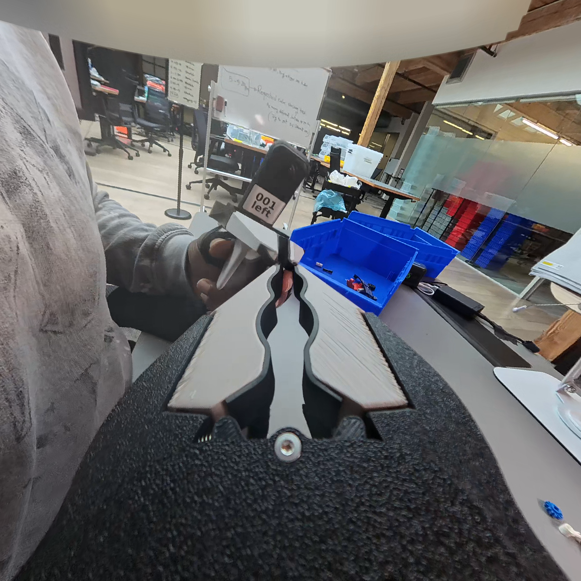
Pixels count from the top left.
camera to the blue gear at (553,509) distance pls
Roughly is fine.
Approx. 24 centimetres
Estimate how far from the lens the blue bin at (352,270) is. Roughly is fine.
Approx. 64 centimetres
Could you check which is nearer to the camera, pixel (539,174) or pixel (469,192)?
Pixel (539,174)
